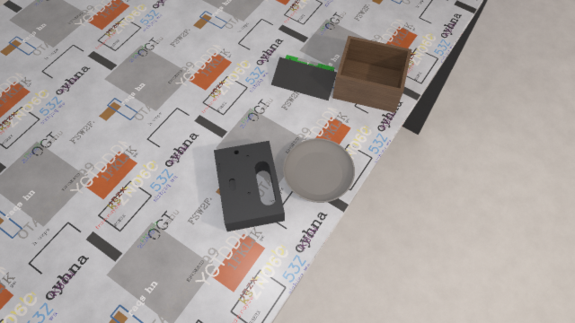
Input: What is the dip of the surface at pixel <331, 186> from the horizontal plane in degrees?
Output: 2
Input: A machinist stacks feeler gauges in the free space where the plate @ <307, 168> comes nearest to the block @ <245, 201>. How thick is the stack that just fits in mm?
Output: 18
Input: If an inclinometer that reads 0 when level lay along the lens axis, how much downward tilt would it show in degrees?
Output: 62
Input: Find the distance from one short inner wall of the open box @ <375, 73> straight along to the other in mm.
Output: 150
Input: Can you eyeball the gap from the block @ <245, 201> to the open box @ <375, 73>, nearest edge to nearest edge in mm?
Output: 228
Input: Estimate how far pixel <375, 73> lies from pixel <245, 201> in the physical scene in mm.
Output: 519
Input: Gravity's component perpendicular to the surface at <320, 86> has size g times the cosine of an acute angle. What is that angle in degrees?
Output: 24
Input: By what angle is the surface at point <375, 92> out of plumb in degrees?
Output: 0
